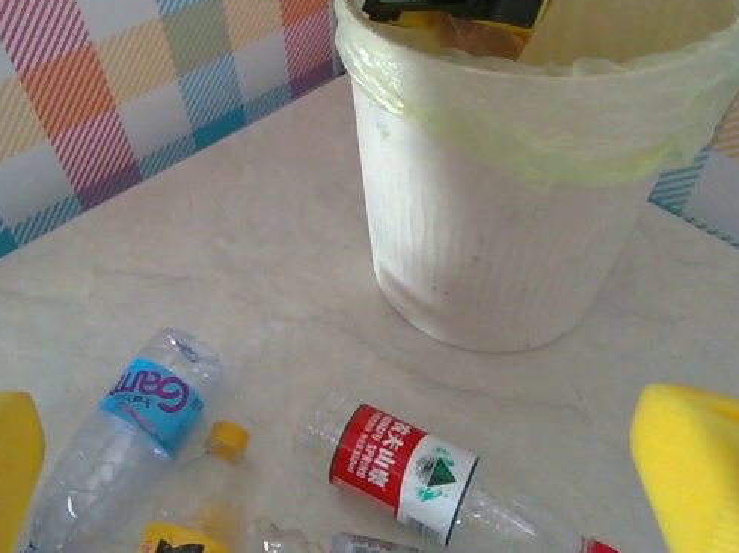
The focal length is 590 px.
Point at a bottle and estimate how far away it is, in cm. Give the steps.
Location: (115, 458)
Edge pixels: (82, 424), (156, 481)
Size in the image = √((156 − 82)² + (481 − 424)²) = 93 px
Real size ≈ 7.0 cm
Depth = focal length × real size / size in the image = 590 × 7.0 / 93 = 44.4 cm
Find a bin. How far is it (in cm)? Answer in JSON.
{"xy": [510, 172], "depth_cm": 34.5}
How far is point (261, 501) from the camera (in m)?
0.451
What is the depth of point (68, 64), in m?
0.656
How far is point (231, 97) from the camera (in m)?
0.840
